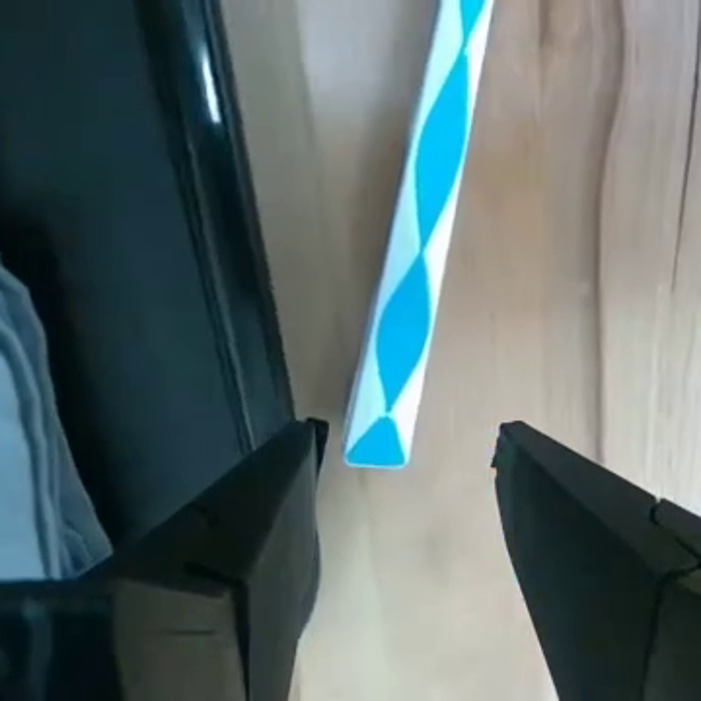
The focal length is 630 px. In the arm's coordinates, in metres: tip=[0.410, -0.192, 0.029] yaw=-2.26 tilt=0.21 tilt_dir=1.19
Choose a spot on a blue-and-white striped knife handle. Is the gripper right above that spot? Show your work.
Blue-and-white striped knife handle: pixel (419, 246)
Going straight down, the gripper lands at: (438, 371)
Offset right in the picture ≈ -0.004 m
Offset up in the picture ≈ 0.030 m
Picture right, in the arm's axes = (cos(yaw), sin(yaw)) = (cos(-2.26), sin(-2.26)) = (-0.636, -0.772)
Picture up, in the arm's axes = (-sin(yaw), cos(yaw)) = (0.772, -0.636)
Move = offset right · picture right + offset up · picture up = -0.004 · (-0.636, -0.772) + 0.030 · (0.772, -0.636) = (0.026, -0.016) m
Goal = tip + move = (0.410, -0.192) + (0.026, -0.016) = (0.436, -0.208) m
Length of the move = √(0.026² + (-0.016)²) = 0.031 m
Lined up (within 0.02 m)? 0.031 ≥ 0.02, so no
